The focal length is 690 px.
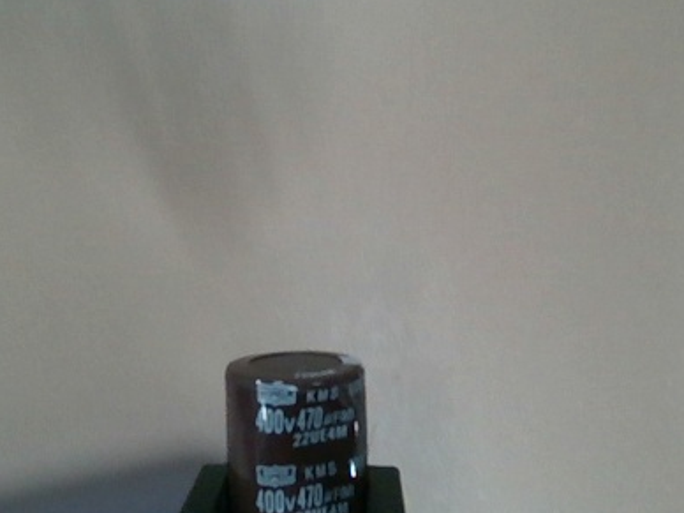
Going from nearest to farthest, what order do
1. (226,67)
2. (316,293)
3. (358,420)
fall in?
(358,420), (226,67), (316,293)

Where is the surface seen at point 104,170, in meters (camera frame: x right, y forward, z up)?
(-0.094, 0.270, 0.034)

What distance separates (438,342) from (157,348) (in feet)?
0.396

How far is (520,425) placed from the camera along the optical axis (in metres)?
0.313

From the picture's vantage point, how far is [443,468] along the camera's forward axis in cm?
31.4

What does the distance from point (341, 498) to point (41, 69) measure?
20.4 centimetres

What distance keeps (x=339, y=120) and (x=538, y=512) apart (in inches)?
8.15

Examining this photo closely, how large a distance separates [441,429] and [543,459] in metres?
0.053

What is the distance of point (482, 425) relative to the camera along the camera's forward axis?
311 mm

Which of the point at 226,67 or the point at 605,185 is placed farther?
the point at 605,185

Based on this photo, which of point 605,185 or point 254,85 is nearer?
point 254,85

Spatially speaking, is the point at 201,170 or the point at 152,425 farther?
the point at 152,425

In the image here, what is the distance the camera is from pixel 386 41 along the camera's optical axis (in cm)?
27.0

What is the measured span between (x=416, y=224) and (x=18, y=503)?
8.38 inches

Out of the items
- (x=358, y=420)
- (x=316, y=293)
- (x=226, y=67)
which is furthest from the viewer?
(x=316, y=293)

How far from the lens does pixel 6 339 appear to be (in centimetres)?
28.0

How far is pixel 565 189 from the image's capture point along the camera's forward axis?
290 millimetres

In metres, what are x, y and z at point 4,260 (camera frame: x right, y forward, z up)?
(-0.136, 0.273, -0.001)

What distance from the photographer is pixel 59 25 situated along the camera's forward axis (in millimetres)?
256

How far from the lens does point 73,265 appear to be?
0.277 m

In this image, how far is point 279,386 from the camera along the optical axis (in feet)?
0.443

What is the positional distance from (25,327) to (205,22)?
14.3 centimetres

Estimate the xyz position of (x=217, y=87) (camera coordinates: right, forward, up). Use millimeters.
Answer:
(-48, 267, 66)
